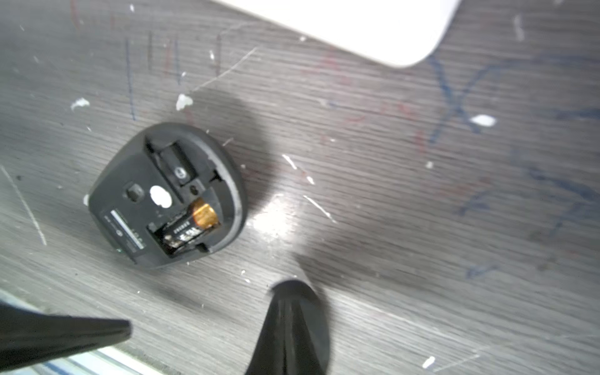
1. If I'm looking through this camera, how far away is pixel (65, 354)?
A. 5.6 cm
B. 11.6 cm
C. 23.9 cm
B
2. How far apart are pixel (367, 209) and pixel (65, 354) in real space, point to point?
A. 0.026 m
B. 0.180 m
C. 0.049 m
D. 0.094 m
B
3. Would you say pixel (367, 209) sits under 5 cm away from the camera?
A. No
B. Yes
A
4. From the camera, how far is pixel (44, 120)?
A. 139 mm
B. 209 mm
A
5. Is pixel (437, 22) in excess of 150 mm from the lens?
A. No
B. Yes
A
